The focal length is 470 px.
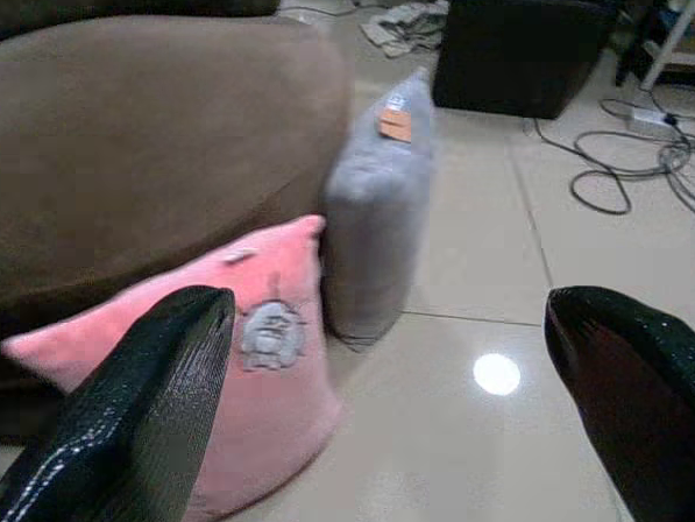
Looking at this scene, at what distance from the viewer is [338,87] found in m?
0.69

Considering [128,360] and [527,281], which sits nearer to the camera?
[128,360]

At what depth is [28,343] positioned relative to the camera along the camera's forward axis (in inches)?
13.93

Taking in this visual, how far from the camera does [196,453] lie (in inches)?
3.20

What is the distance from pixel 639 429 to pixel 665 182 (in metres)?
1.36

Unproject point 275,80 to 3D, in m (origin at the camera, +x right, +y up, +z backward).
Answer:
(-0.095, 0.235, -0.620)

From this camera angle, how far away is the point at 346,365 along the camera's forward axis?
0.77 metres

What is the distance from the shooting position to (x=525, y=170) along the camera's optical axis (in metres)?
1.18

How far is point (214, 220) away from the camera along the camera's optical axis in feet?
1.61

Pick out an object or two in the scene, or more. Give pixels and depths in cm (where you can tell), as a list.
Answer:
- floor (483, 452): 68.4 cm
- grey pillow (371, 209): 51.0 cm
- pink pillow (233, 389)

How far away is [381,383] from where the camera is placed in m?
0.75

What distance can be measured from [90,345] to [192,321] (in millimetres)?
337

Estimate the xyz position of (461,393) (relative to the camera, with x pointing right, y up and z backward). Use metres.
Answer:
(0.181, -0.210, -0.749)

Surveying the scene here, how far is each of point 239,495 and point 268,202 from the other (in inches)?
13.08

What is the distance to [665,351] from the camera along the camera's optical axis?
0.07m

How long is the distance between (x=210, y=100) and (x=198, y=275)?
0.25 m

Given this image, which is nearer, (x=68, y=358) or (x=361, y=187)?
(x=68, y=358)
